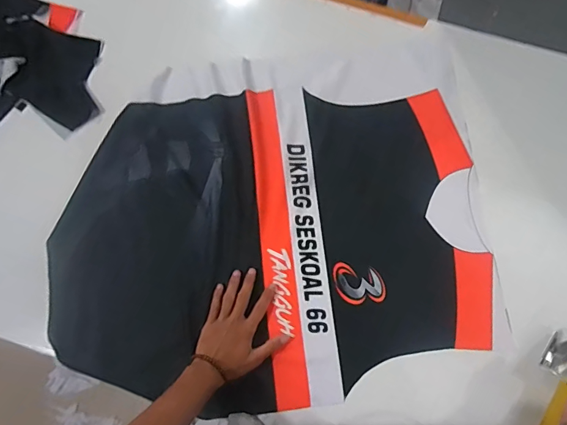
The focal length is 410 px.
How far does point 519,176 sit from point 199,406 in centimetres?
62.6

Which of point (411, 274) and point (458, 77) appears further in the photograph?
point (458, 77)

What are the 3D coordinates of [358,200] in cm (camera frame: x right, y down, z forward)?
(13.3, -1.7, 72.0)

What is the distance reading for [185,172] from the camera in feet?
2.542

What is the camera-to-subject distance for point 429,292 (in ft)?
2.110

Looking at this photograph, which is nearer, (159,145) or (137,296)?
(137,296)

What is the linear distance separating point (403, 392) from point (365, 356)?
0.083m

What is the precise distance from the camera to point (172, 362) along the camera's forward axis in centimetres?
64.7

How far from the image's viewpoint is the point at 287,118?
77.6 centimetres

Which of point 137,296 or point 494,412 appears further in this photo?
point 137,296

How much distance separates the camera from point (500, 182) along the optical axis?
677mm

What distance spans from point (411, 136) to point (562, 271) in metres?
0.340

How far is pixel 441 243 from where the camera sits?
0.665 m

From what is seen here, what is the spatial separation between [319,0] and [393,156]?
1.095ft

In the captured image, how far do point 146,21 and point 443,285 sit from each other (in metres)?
0.920

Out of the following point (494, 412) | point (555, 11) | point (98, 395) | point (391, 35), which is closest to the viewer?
point (494, 412)

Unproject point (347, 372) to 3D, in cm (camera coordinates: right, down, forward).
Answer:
(10.2, 25.7, 62.8)

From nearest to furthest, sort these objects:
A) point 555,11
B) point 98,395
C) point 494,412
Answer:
point 494,412
point 555,11
point 98,395

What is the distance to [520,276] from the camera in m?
0.622

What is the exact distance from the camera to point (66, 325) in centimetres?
70.5

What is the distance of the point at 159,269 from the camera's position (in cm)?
73.0

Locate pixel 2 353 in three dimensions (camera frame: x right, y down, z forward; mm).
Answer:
(-1071, 557, 1707)

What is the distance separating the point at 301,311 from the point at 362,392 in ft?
0.533
